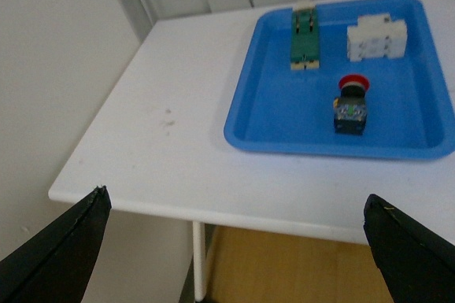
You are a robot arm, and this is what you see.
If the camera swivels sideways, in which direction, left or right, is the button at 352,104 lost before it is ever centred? left
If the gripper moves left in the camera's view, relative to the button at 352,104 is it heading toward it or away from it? away from it
